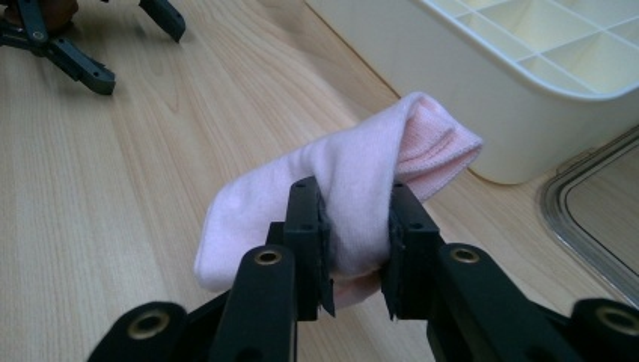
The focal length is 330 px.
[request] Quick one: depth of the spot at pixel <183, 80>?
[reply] about 259 mm
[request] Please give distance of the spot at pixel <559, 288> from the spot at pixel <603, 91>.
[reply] about 153 mm
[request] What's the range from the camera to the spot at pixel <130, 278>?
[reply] about 166 mm
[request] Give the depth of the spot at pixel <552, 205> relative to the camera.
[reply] about 193 mm
